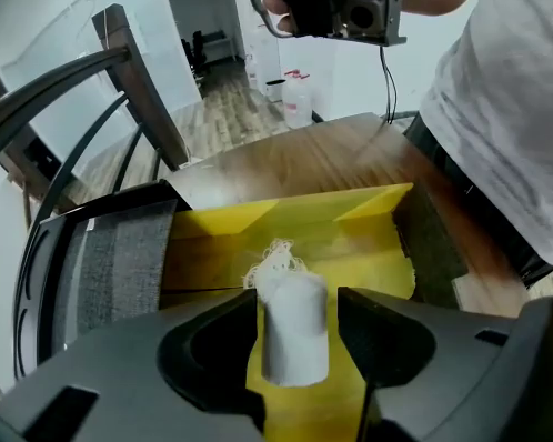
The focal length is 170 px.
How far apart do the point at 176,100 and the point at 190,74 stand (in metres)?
0.55

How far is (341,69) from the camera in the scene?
3.089ft

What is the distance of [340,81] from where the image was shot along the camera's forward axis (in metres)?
1.03

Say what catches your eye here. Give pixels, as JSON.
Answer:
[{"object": "grey fabric seat", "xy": [120, 261]}, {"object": "open yellow box", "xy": [308, 221]}]

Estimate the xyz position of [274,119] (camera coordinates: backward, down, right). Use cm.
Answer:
(-178.4, -119.8, -4.3)

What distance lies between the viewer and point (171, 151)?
4.029 ft

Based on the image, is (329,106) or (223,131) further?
(223,131)

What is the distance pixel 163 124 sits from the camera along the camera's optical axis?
104.3 cm

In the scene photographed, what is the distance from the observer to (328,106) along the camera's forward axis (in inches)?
49.77

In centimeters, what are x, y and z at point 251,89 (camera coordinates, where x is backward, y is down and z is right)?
(-240.6, -224.0, -48.6)

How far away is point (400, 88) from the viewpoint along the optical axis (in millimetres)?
1126

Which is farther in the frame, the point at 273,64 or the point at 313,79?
the point at 273,64

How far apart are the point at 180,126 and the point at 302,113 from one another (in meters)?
1.91

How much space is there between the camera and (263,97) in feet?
7.05

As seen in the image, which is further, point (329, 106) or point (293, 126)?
point (293, 126)

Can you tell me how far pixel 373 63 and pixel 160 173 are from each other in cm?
220.6

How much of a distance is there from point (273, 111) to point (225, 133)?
0.67 meters

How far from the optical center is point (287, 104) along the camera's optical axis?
4.642 feet
